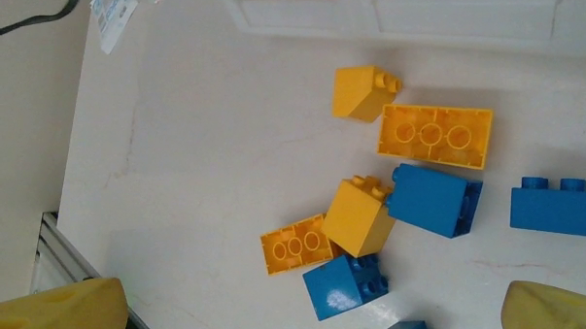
Operator: Judged from the camera's view, is the sentence 'the blue lego near (542,210) is not on the gripper's left' true or false?
Robot: True.
Operator: Which way should the gripper drift, left or right, to steer clear of the blue lego near (542,210)?
Robot: Left.
Operator: The yellow oblong lego near (441,135) should sit in the middle of the final image. Adding canvas is not allowed, only trimming: which side, right or left?
Robot: Left.
Operator: Ranked by vertical place in the image, with rank 1 nearest the top edge, which of the yellow oblong lego near (441,135) or the blue brick near (348,282) has the lower-numbered rank?
Robot: The yellow oblong lego.
Operator: If I flick the yellow oblong lego near (441,135) sideways toward whichever left-or-right border of the image is closest, does it go left or right?
Robot: Right.
